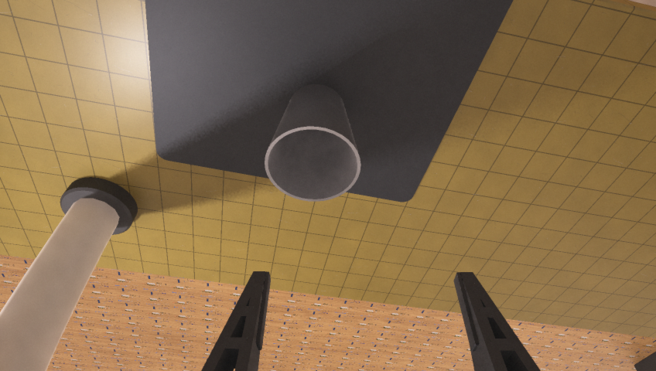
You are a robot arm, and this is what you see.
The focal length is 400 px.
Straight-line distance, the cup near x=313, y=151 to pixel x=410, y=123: 11.5 centimetres.
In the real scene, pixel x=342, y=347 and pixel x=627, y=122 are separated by 240.8 centimetres, point to point.
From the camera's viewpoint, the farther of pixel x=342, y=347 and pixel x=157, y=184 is pixel x=342, y=347.
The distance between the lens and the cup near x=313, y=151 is 43.4 centimetres.
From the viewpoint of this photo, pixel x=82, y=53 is 40.3 centimetres away.
